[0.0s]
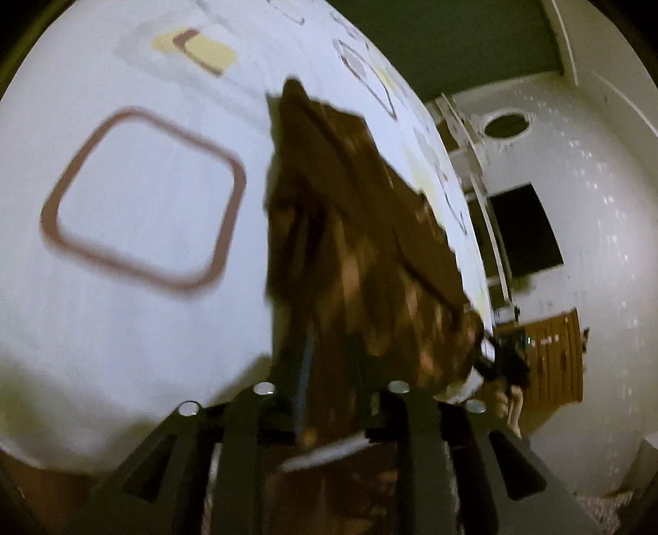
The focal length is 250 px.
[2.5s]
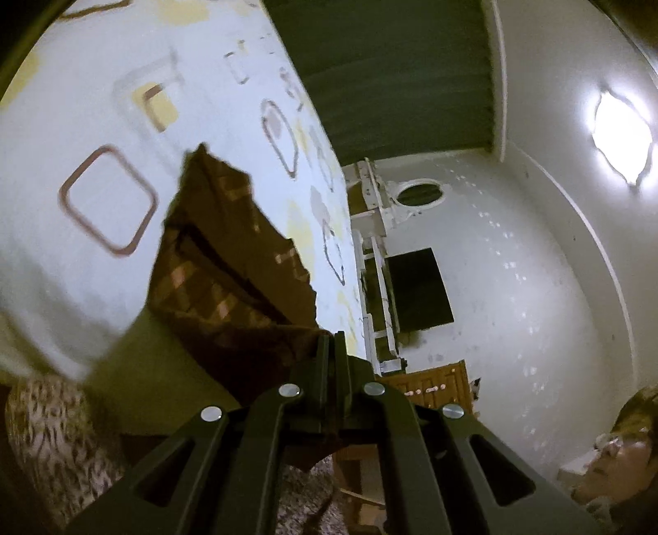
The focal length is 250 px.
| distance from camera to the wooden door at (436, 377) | 1.51 metres. |
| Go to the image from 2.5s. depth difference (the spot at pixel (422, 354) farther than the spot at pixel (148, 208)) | 1.80 metres. |
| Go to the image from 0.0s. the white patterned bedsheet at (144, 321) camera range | 0.08 metres. |
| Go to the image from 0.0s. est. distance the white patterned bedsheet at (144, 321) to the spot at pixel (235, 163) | 0.11 metres. |
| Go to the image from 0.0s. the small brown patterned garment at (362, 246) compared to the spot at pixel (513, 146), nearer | The small brown patterned garment at (362, 246). |
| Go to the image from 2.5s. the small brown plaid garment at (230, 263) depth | 0.31 metres. |
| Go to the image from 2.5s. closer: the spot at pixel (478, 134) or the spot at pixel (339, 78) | The spot at pixel (339, 78). |
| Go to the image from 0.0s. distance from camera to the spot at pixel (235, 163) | 0.14 metres. |
